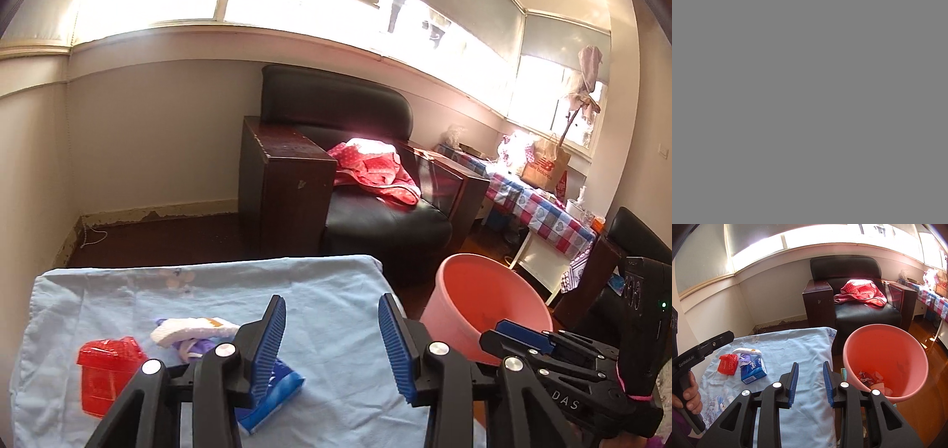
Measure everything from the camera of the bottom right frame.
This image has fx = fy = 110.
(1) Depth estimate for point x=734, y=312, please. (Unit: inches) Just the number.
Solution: 42.0
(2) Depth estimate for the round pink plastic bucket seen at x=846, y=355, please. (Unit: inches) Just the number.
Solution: 8.2
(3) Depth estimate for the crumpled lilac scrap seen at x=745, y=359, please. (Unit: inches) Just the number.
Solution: 10.5
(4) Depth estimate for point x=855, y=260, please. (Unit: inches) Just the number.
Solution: 33.3
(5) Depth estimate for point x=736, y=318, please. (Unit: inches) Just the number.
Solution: 44.2
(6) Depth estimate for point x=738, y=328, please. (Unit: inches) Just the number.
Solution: 45.7
